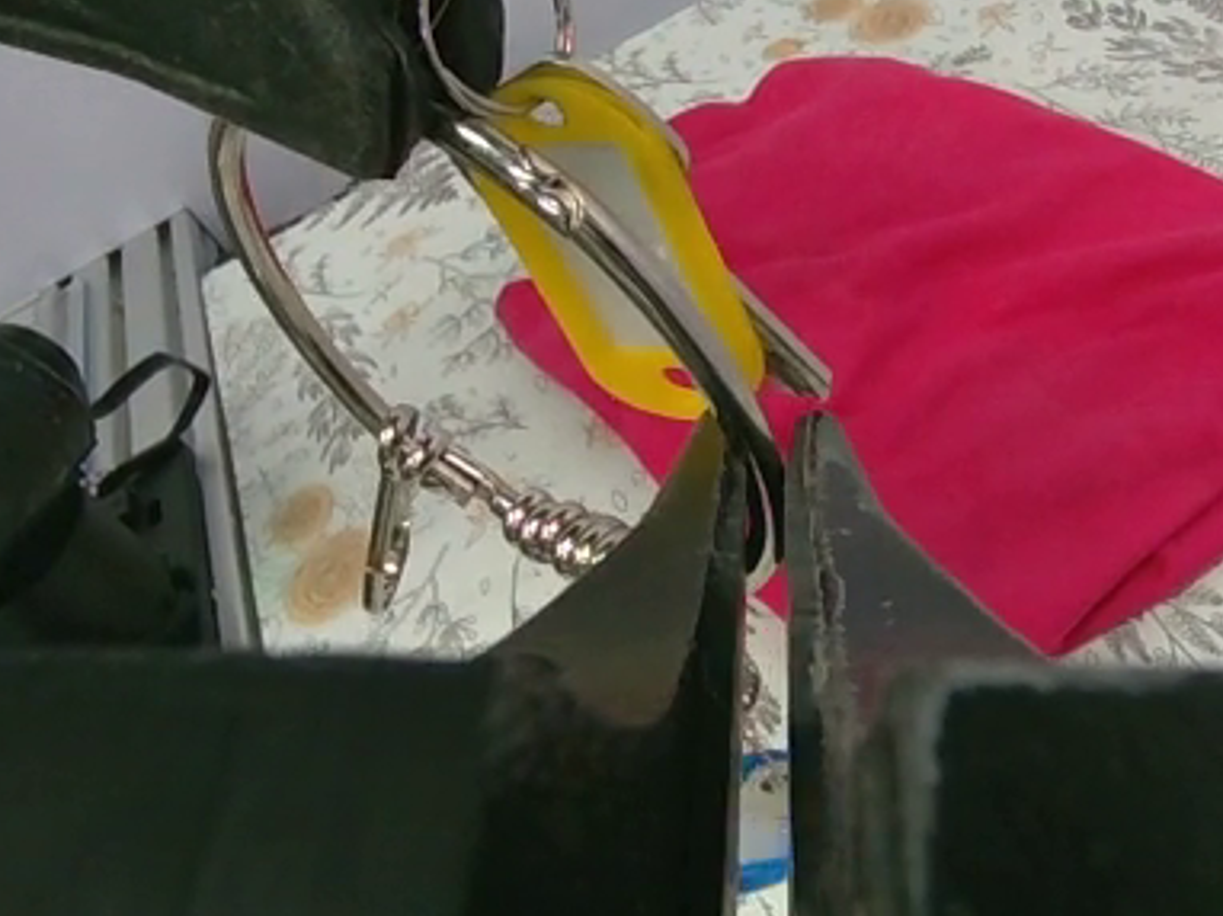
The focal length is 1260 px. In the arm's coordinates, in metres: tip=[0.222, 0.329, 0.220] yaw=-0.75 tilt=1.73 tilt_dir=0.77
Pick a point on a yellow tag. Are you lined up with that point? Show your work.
Yellow tag: pixel (581, 123)
Going straight down, the gripper lands at: (773, 439)
Gap right in the image: about -0.003 m
Gap up in the image: about -0.003 m
Image right, in the arm's axes = (cos(yaw), sin(yaw)) = (cos(-0.75), sin(-0.75)) = (0.732, -0.682)
Image up, in the arm's axes = (-sin(yaw), cos(yaw)) = (0.682, 0.732)
Move = gap right * image right + gap up * image up = -0.003 * (0.732, -0.682) + (-0.003) * (0.682, 0.732) = (-0.004, 0.000) m
Goal = tip + move = (0.222, 0.329) + (-0.004, 0.000) = (0.218, 0.329) m
Length of the move = sqrt((-0.004)^2 + 0.000^2) = 0.004 m
Lined up (within 0.02 m)? 0.004 < 0.02, so yes
